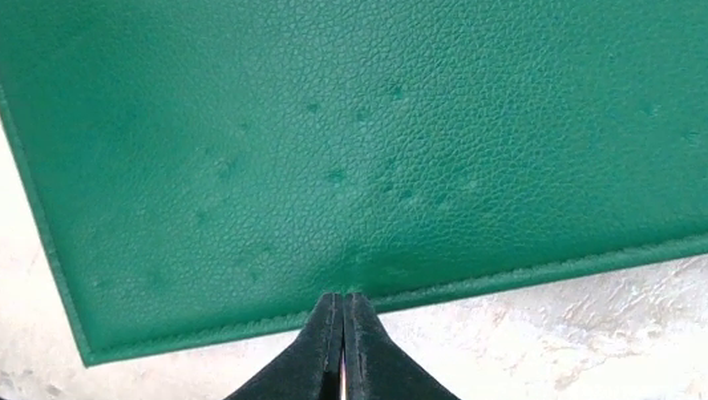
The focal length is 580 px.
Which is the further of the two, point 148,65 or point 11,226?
point 11,226

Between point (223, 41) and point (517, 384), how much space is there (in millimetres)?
178

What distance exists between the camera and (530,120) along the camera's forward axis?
138 mm

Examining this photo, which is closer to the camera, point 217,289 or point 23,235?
point 217,289

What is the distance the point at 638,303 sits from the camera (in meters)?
0.221

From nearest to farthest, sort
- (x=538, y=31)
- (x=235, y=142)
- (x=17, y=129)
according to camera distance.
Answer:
1. (x=538, y=31)
2. (x=235, y=142)
3. (x=17, y=129)

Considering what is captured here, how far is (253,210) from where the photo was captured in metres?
0.162

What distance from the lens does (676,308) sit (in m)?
0.217

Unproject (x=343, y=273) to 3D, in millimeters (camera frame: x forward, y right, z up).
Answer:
(157, -3, -20)

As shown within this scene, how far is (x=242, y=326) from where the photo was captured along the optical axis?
169mm

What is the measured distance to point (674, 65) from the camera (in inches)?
5.06

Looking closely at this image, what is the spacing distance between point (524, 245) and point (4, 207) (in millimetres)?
282

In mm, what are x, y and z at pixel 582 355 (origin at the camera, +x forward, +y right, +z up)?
(230, 93, -63)

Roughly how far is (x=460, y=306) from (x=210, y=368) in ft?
0.427

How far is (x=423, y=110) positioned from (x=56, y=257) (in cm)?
12.9

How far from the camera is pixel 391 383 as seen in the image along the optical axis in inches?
3.32

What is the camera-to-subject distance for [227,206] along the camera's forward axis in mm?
165

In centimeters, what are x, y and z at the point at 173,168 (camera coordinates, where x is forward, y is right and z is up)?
(16.8, -5.2, 0.9)

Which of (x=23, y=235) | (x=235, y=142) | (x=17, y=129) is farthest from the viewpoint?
(x=23, y=235)

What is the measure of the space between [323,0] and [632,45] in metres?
0.073

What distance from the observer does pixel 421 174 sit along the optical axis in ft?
0.483

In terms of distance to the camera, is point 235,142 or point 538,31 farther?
point 235,142

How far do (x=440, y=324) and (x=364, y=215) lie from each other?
0.110 metres
